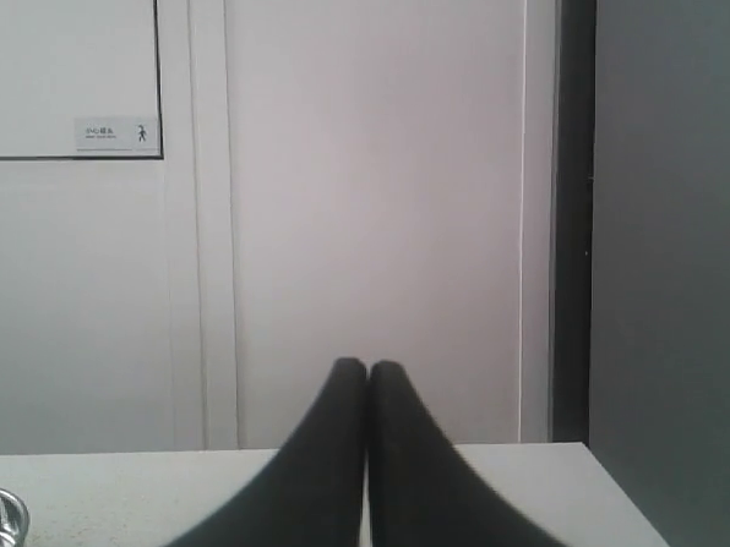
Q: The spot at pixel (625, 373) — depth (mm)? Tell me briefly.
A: Around 933 millimeters.
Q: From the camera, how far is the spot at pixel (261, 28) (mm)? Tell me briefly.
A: The camera is 1104 millimeters from the spot at pixel (261, 28).
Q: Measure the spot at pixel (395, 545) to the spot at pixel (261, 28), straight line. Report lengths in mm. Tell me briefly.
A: Roughly 1163 millimeters in a straight line.
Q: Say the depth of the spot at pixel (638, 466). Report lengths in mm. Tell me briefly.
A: Somewhere near 895 millimeters.
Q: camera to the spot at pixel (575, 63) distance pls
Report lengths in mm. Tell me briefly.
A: That's 1054 millimeters.
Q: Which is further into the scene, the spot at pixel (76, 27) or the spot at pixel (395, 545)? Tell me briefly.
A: The spot at pixel (76, 27) is farther.
